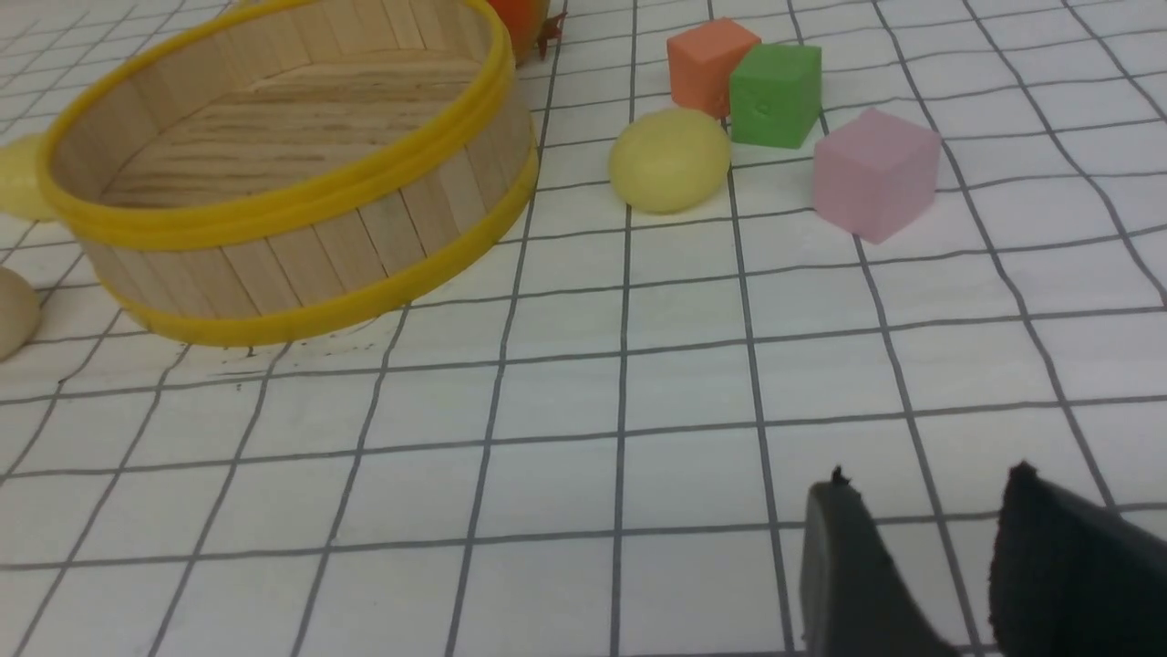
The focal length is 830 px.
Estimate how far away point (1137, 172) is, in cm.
34.0
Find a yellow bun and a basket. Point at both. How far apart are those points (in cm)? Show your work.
Yellow bun: pixel (670, 160), depth ≈ 36.2 cm
Basket: pixel (301, 255), depth ≈ 32.7 cm
Offset across the image ≈ 15.5 cm
Depth offset = 36.2 − 32.7 = 3.5 cm
Straight-line distance = √(offset across the image² + depth offset²) = √(15.5² + 3.5²) = 15.9 cm
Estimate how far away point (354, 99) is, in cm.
44.0
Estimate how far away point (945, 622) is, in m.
0.226
